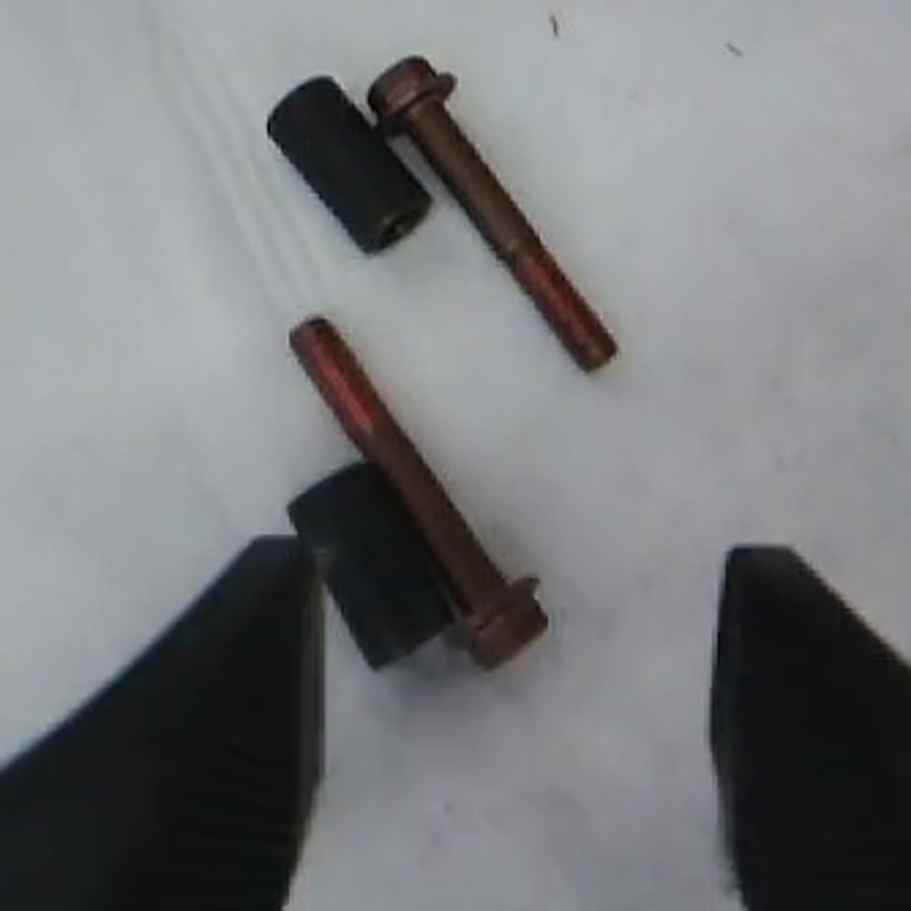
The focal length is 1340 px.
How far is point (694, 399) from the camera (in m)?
0.28
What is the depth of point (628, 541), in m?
0.27
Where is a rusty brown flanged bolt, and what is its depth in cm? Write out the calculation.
Pixel: (410, 94)
Endpoints: (394, 66), (575, 361)
Apparent span = √((575 − 394)² + (361 − 66)²) = 346 px
Physical span ≈ 7.1 cm
Distance = focal length × physical span / apparent span = 1340 × 7.1 / 346 = 27.5 cm
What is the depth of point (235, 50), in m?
0.29
